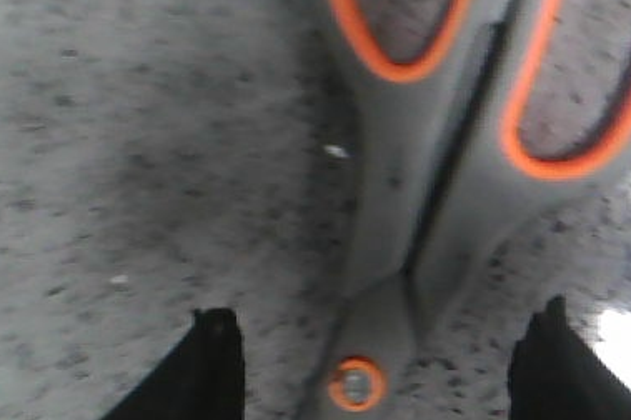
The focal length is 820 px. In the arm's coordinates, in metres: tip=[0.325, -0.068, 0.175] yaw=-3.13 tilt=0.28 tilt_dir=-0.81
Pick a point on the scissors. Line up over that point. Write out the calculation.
Scissors: at (450, 174)
Going straight down, the gripper lands at: (420, 269)
Offset right in the image: about 0.005 m
Offset up in the image: about 0.020 m
Image right, in the arm's axes = (cos(yaw), sin(yaw)) = (cos(-3.13), sin(-3.13)) = (-1.000, -0.012)
Image up, in the arm's axes = (-sin(yaw), cos(yaw)) = (0.012, -1.000)
Move = offset right * image right + offset up * image up = 0.005 * (-1.000, -0.012) + 0.020 * (0.012, -1.000) = (-0.005, -0.020) m
Goal = tip + move = (0.325, -0.068) + (-0.005, -0.020) = (0.320, -0.088) m
Distance to move = sqrt((-0.005)^2 + (-0.020)^2) = 0.021 m
Lined up to begin with (within 0.02 m)? 0.021 >= 0.02, so no
